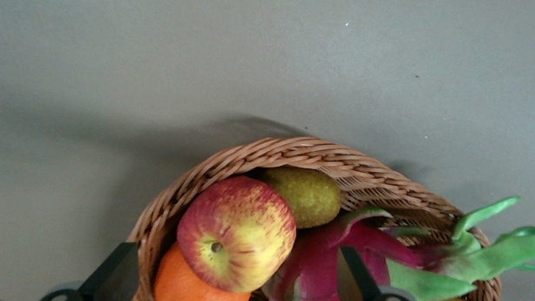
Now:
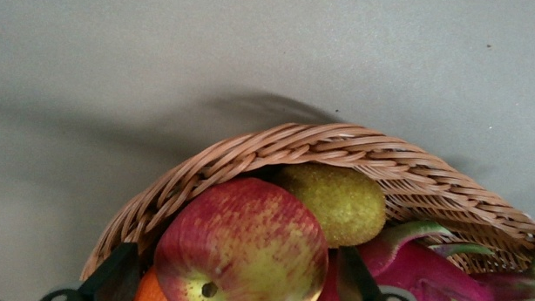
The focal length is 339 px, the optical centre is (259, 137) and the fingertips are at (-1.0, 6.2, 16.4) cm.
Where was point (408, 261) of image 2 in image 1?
[357, 234]
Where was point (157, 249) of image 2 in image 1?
[179, 226]
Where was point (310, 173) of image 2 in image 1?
[284, 173]
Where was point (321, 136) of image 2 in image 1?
[289, 146]
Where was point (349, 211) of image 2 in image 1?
[312, 198]
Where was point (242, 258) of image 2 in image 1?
[237, 223]
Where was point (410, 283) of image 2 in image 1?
[358, 249]
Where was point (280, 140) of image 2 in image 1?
[260, 149]
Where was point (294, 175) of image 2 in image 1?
[273, 175]
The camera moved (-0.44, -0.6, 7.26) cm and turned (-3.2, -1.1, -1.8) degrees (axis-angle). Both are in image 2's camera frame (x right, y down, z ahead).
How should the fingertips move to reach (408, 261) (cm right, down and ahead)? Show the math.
Match in image 1: (357, 234)
Lens distortion: small
With the camera's turn undone = (357, 234) rotated by (3.2, 1.1, 1.8) degrees = (360, 217)
Shift in x = 360 - 408 = -48 px
Pixels from centre = 360 - 259 = 101 px
Depth = (focal length × move right - pixels from centre × move ahead) / shift = (339 × (-0.44) - 101 × 7.26) / (-48) = (-149.16 - 733.26) / (-48) = -882.42 / (-48) = 18.4 cm
Right of the camera = (x - centre x) × depth / focal length = (408 - 259) × 18.4 / 339 = 8.1 cm
Down from the camera = (y - centre y) × depth / focal length = (261 - 137) × 18.4 / 339 = 6.7 cm
Offset = (right, down, depth) - fingertips = (8.1, 6.7, 18.4) - (-1.0, 6.2, 16.4) = (9.1, 0.5, 2.0) cm
Between the fingers? no
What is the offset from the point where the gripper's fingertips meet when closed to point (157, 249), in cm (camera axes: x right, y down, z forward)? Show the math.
Match in image 1: (179, 226)
Lens distortion: small
With the camera's turn undone = (179, 226) rotated by (3.2, 1.1, 1.8) degrees = (184, 203)
Shift in y = 203 - 249 = -46 px
Pixels from centre = 203 - 137 = 66 px
Depth = (focal length × move down - pixels from centre × move ahead) / shift = (339 × (-0.6) - 66 × 7.26) / (-46) = (-203.4 - 479.16) / (-46) = -682.56 / (-46) = 14.8 cm
Right of the camera = (x - centre x) × depth / focal length = (157 - 259) × 14.8 / 339 = -4.5 cm
Down from the camera = (y - centre y) × depth / focal length = (249 - 137) × 14.8 / 339 = 4.9 cm
Offset = (right, down, depth) - fingertips = (-4.5, 4.9, 14.8) - (-1.0, 6.2, 16.4) = (-3.5, -1.3, -1.6) cm
Between the fingers? maybe
